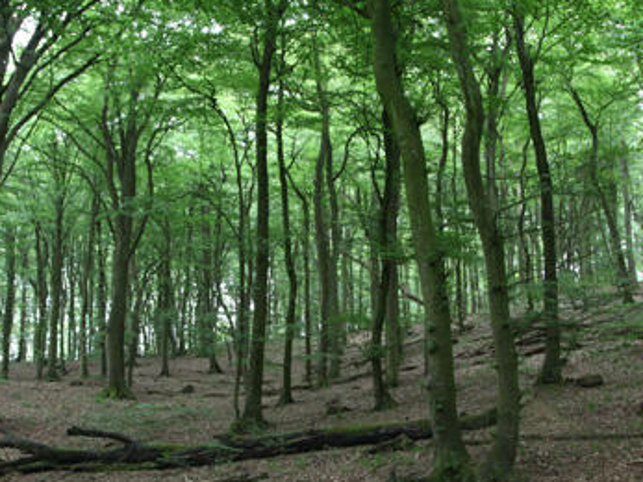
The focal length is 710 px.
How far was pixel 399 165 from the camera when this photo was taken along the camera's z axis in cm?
1586

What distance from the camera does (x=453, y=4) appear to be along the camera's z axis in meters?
7.99

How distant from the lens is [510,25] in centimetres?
1384

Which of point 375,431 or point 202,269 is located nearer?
point 375,431

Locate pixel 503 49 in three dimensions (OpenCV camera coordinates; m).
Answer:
(3.72, -3.94, 14.58)

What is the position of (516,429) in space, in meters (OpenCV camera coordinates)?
(2.28, 2.20, 8.31)

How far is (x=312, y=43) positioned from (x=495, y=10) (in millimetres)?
4363

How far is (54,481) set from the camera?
10.6 metres

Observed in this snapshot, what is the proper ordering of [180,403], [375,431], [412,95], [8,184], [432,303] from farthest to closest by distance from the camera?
[8,184], [180,403], [412,95], [375,431], [432,303]

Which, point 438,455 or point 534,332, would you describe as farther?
point 534,332

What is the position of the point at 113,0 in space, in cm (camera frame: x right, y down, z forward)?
(-453, -524, 1542)

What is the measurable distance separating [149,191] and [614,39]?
13.2m

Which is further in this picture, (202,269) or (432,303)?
(202,269)

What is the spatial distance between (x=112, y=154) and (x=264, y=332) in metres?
10.1

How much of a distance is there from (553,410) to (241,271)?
32.1 feet

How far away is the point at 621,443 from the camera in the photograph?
30.1ft

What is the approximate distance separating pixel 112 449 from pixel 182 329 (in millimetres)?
28174

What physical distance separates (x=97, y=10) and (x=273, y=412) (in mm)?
10224

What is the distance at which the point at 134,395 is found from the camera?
22043 millimetres

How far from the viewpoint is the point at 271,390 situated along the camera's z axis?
73.9 feet

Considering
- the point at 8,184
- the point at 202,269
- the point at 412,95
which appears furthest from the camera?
the point at 202,269

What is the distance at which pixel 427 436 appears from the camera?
35.8 ft

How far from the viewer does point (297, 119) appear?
1636 cm
